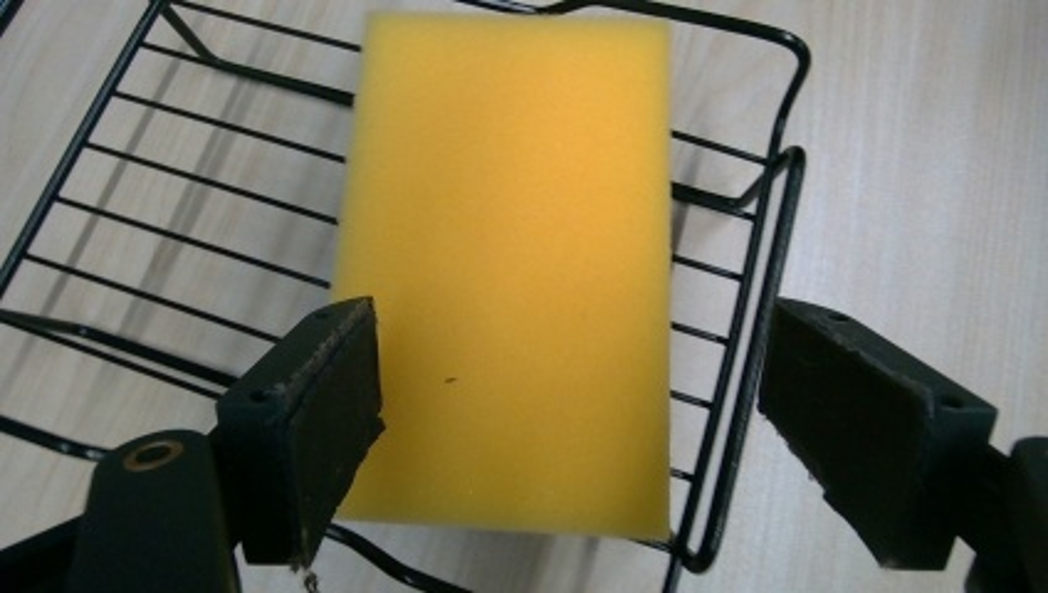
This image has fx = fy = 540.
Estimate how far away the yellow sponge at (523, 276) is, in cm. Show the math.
True size ≈ 7.2 cm
Opposite edges: (334, 276), (668, 276)
Apparent size = 668 − 334 = 334 px
Distance from the camera = focal length × true size ÷ apparent size = 540 × 7.2 ÷ 334 = 11.6 cm
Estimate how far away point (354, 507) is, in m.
0.106
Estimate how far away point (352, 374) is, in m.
0.081
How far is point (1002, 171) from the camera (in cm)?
18.2
